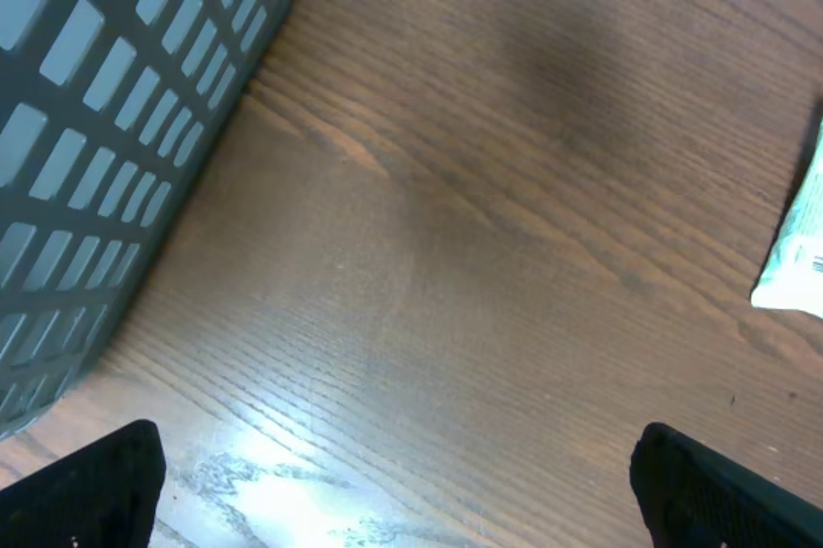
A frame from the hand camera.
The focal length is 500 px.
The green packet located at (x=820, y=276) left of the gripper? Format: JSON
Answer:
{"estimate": false}
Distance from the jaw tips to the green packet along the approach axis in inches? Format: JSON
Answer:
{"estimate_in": 8.3}
